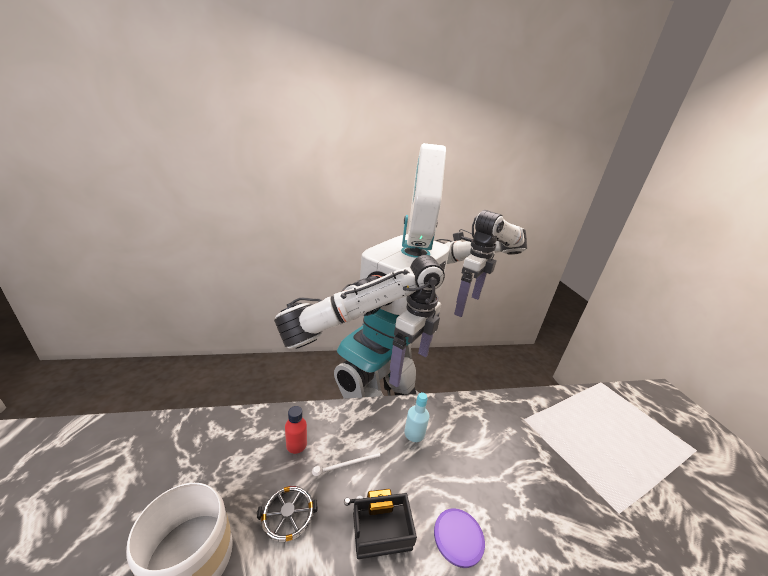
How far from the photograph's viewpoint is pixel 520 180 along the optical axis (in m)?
2.10

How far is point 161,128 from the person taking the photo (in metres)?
1.64

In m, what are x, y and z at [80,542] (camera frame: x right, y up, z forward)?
(-0.598, -0.501, 0.637)

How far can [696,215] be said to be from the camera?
1561 mm

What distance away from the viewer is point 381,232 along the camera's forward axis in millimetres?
2117

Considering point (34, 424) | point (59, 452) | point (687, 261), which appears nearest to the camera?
point (59, 452)

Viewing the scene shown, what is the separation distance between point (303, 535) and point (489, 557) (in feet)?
1.30

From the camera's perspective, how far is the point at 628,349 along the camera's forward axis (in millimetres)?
1901

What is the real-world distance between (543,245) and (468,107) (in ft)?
3.72

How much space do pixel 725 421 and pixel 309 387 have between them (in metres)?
2.16

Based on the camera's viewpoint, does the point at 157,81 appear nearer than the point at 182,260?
Yes

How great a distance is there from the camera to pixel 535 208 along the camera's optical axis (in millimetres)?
2221

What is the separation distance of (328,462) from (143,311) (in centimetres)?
193.9

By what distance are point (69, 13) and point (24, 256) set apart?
1288mm

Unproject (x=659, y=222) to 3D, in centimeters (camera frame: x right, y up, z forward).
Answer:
(147.6, 35.1, 173.1)

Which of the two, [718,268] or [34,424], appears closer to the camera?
[34,424]

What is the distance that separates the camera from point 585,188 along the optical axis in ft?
7.25

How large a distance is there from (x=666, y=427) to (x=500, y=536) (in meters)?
0.73

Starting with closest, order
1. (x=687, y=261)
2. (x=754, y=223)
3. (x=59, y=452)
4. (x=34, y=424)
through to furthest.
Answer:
1. (x=59, y=452)
2. (x=34, y=424)
3. (x=754, y=223)
4. (x=687, y=261)

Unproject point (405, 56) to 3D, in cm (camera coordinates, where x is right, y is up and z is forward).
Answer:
(11.1, 119.4, 166.6)

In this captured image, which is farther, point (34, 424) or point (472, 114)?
point (472, 114)

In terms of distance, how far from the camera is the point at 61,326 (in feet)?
6.77

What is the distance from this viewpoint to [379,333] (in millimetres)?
1154
